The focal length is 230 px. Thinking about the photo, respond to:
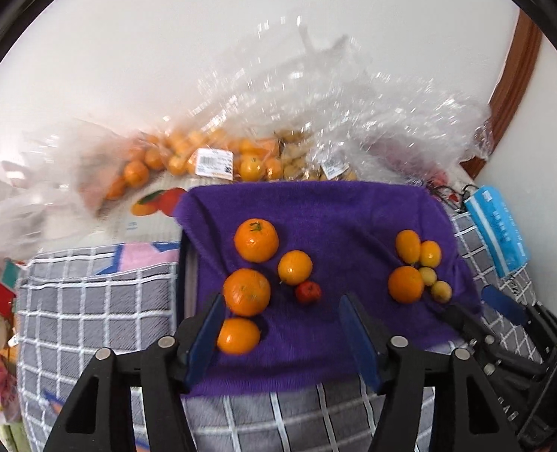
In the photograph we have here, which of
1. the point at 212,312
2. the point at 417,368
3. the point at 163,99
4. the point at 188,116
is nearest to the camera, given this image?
the point at 417,368

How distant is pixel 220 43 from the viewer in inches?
9.43

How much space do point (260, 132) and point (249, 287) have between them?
207 mm

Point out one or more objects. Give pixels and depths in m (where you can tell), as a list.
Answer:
- grey checked cloth [99, 296]: 0.188 m
- blue packet [496, 229]
- purple towel [324, 210]: 0.276 m
- orange [239, 336]: 0.164 m

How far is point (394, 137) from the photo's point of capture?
9.86 inches

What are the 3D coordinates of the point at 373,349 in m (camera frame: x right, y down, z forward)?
(0.033, 0.042, 0.066)

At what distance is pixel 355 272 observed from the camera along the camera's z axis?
9.24 inches

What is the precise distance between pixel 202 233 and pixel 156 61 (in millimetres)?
265

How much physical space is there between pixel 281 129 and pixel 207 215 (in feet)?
0.516

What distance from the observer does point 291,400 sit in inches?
6.19

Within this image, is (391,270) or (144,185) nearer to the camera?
(391,270)

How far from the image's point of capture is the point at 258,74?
0.238m

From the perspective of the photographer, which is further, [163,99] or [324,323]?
[163,99]

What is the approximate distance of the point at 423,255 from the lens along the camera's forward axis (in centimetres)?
23.4

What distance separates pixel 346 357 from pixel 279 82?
0.323m

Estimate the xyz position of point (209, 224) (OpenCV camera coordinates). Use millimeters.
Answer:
(-74, -2, 239)

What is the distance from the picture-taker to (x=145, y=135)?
1.021 feet

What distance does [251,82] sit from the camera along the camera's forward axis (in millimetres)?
246
